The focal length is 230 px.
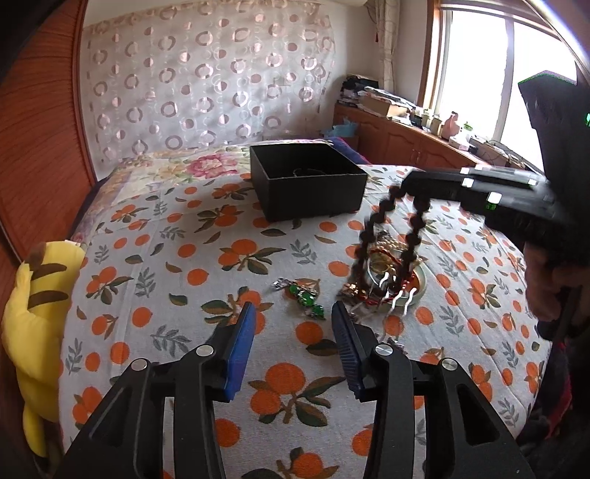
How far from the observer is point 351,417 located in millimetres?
118

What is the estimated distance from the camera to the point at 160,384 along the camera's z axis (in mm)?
60

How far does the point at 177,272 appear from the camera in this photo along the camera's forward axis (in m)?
0.20

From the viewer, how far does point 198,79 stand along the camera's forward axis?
4.474 feet

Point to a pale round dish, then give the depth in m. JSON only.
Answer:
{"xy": [422, 285], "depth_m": 0.202}

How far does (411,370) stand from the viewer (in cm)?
6.2

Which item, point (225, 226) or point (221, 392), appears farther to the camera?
point (225, 226)

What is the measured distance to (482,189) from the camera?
0.09m

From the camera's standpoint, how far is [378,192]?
13.59 inches

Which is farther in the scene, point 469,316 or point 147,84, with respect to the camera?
point 147,84

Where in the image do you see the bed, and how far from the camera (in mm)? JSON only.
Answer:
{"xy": [177, 258], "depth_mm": 213}

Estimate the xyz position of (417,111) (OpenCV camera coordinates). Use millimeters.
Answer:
(1035, -1181, 1442)

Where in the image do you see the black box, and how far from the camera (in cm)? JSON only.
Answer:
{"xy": [310, 184], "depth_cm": 24.1}

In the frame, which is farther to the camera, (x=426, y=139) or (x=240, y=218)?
(x=426, y=139)

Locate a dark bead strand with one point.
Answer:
(414, 234)

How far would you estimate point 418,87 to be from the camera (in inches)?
54.86

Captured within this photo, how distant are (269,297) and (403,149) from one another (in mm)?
1671

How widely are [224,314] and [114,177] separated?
1181 mm

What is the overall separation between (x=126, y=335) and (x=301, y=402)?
0.495 feet

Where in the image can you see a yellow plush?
[33, 313]

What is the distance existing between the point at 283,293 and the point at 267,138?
2123mm

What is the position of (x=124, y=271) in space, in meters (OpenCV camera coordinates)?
(-0.182, 0.022, 0.192)
